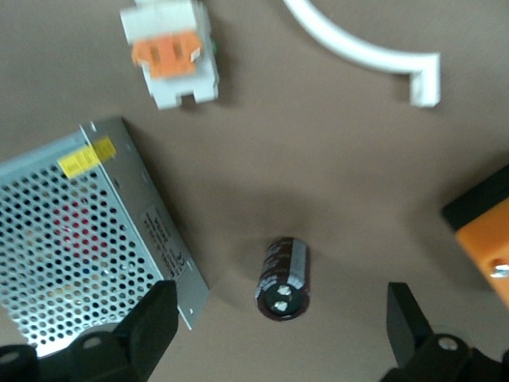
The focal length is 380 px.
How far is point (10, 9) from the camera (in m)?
0.209
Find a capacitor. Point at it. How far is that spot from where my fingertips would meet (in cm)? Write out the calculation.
Where the fingertips would meet: at (281, 304), depth ~ 16.4 cm
Capacitor: at (284, 277), depth ~ 19.6 cm
Forward = object depth - fingertip depth = 19.6 - 16.4 = 3.2 cm
Right of the fingertips ~ -0.1 cm
Down from the fingertips ~ -0.2 cm
Total distance = sqrt(forward**2 + right**2 + down**2) = sqrt(3.2**2 + (-0.1)**2 + (-0.2)**2) = 3.2 cm
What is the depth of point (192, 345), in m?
0.264
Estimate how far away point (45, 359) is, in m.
0.105
